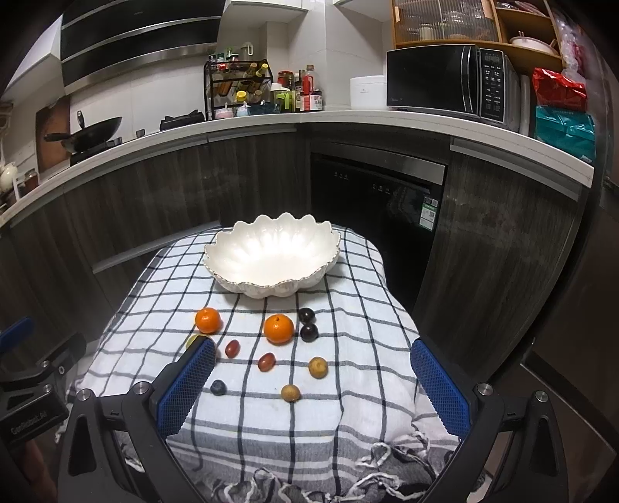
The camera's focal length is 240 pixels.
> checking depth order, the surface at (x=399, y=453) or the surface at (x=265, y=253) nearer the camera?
That would be the surface at (x=399, y=453).
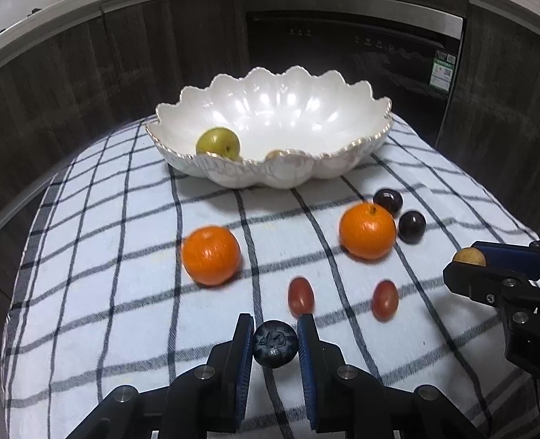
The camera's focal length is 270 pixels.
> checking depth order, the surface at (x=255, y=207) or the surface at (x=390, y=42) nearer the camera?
That would be the surface at (x=255, y=207).
